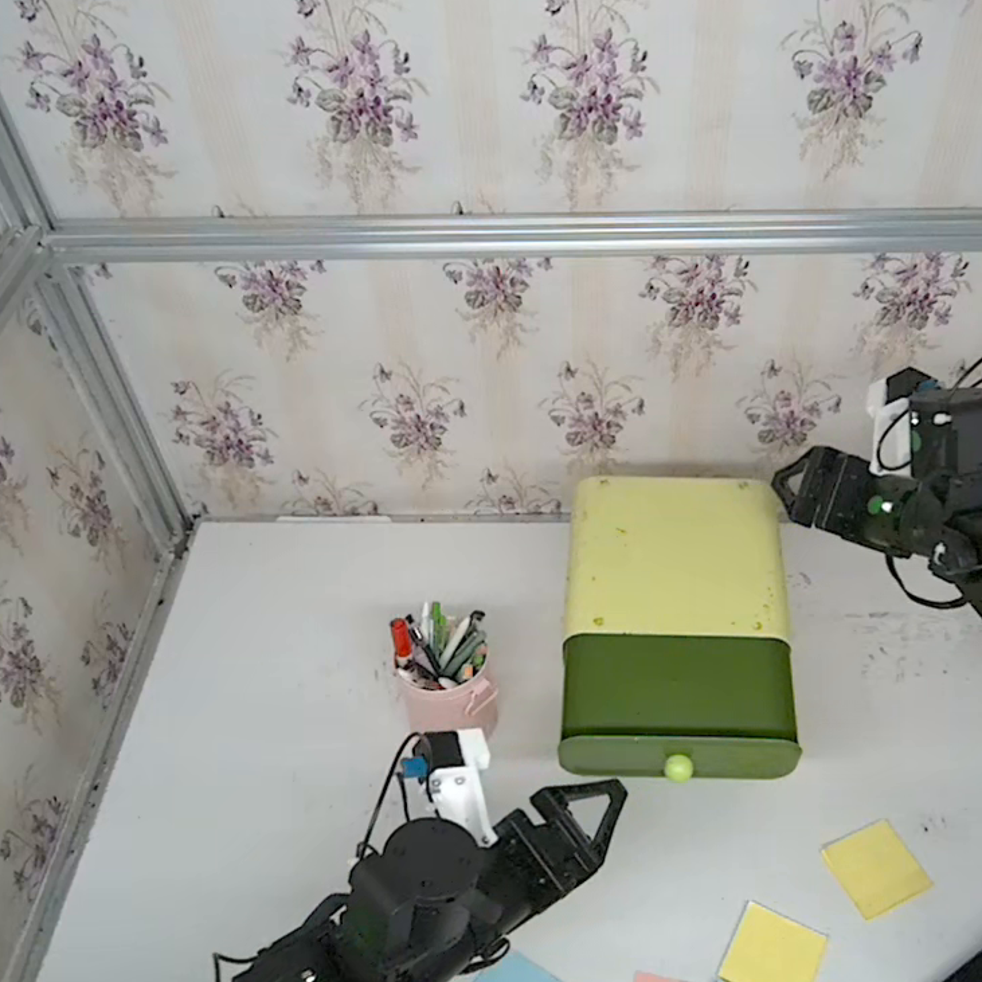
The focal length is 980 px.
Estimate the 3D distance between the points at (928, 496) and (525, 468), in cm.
60.2
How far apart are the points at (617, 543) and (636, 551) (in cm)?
1.9
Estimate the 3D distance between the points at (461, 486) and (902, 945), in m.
0.73
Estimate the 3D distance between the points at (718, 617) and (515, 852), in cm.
28.9
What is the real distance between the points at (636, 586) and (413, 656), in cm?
24.3
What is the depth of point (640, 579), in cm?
87.4
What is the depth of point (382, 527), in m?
1.25
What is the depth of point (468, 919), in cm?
59.6
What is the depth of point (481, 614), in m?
0.96
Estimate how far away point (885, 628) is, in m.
1.13
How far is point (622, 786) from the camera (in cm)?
71.9
